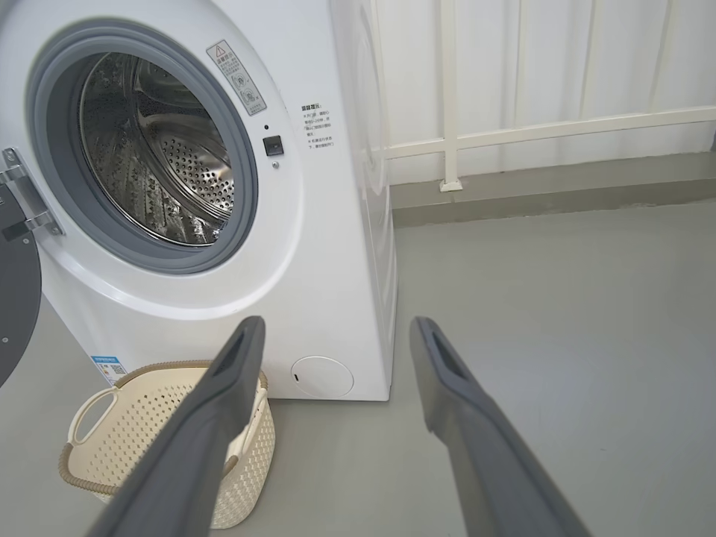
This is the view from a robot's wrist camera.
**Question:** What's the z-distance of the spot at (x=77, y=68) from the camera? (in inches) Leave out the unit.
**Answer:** 16.4

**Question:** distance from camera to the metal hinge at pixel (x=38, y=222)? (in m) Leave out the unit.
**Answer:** 0.489

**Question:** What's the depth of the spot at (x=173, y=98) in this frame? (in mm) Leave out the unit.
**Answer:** 683

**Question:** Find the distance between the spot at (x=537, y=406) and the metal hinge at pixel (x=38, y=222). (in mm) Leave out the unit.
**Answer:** 802

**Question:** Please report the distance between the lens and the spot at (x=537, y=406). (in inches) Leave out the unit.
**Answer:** 23.3

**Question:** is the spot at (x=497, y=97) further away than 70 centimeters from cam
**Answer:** yes

